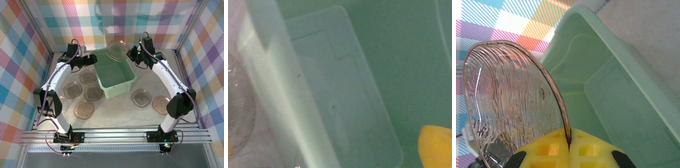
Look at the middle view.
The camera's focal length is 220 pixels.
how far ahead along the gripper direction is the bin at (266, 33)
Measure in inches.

The gripper's remaining advance to be level with the bin at (266, 33) is 1.5 in.

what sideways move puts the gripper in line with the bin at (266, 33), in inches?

The sideways correction needed to align the end effector with the bin at (266, 33) is 1.1 in to the left.

